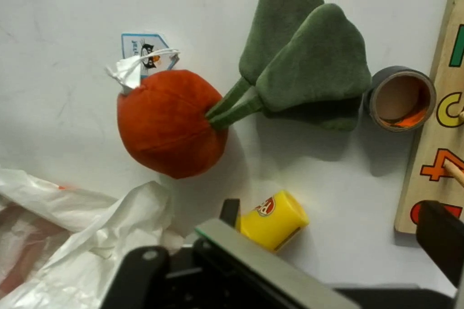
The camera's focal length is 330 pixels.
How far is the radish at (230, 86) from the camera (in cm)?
22.5
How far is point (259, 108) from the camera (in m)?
0.241
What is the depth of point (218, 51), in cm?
26.2
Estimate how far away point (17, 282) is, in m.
0.367
